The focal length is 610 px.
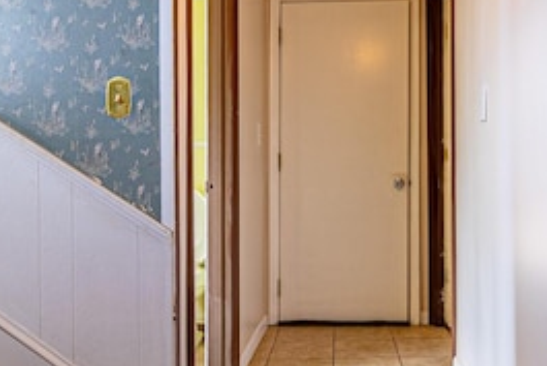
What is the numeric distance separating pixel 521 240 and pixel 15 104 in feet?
5.31

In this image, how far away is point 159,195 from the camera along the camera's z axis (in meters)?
1.96

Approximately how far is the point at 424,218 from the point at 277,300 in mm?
1110

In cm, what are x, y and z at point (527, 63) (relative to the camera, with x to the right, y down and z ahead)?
(73, -34, 168)

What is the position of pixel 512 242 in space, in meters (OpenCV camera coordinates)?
(0.76, 0.19, 1.85)

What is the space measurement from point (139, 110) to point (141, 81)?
90mm

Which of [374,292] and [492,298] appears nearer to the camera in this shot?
[492,298]

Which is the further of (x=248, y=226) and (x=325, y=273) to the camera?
(x=325, y=273)

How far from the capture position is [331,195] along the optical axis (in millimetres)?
4043

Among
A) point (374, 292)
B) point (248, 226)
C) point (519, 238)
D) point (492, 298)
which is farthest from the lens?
point (374, 292)

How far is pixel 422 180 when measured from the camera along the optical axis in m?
3.94

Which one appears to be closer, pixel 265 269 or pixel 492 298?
pixel 492 298

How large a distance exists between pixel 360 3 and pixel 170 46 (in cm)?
237

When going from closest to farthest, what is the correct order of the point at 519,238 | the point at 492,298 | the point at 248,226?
the point at 519,238 < the point at 492,298 < the point at 248,226

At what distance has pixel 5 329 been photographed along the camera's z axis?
199 centimetres

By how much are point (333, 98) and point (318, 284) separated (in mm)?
1239

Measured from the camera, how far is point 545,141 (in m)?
1.51

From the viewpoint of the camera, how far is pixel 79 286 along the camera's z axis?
6.48 feet

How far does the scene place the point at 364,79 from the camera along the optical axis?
4015 mm

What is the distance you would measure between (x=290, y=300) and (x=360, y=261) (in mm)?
533

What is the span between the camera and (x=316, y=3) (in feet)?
13.3

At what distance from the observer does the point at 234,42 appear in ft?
9.51

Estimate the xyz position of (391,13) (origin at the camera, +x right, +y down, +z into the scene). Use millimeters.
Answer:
(792, -1123, 3987)
